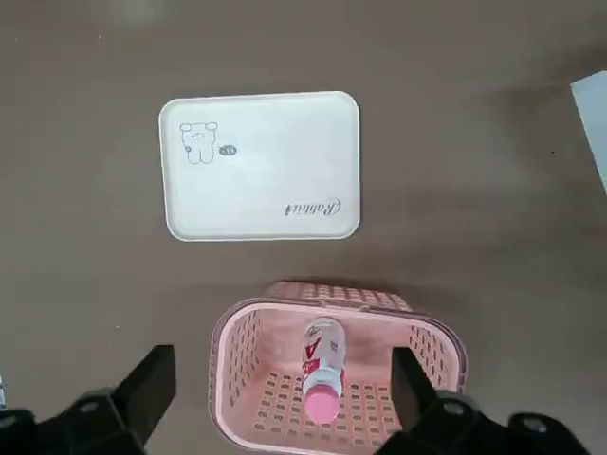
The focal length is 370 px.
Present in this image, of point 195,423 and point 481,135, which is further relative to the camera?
point 195,423

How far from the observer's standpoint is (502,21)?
52.3 centimetres

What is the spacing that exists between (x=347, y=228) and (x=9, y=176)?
0.570 meters

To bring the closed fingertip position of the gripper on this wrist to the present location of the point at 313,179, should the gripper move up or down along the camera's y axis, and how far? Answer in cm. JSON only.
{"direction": "up", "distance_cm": 13.3}

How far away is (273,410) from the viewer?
523 millimetres

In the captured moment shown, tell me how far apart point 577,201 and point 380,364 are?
1.285ft

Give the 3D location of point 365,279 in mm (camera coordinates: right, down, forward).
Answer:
(97, 74, 590)

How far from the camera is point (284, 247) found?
0.592 m

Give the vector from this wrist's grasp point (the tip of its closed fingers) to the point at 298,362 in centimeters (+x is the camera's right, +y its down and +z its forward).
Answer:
(-0.3, 16.5, 45.5)

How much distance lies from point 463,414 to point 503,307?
0.563 meters

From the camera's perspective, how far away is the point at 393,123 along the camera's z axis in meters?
0.554

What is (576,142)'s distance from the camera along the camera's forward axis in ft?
1.767

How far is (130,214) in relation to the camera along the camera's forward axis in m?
0.604

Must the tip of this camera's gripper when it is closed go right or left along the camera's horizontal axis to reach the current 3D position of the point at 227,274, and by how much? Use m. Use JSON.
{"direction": "left", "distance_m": 0.120}

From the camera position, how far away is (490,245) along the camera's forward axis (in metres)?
0.568

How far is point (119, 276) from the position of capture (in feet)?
2.033

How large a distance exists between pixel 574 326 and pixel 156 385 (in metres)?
0.662

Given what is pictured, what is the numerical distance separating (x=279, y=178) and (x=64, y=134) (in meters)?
0.361

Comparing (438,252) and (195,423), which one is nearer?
(438,252)

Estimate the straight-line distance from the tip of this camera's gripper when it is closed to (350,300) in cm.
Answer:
31.0

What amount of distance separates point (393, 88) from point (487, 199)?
22.1cm

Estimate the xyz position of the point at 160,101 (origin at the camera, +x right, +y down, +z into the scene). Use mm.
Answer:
(-227, -206, 575)

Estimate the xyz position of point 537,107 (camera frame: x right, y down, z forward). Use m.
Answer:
(0.341, -0.184, 0.536)

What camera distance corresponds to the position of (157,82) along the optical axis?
0.572 m

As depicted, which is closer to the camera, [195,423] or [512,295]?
[512,295]
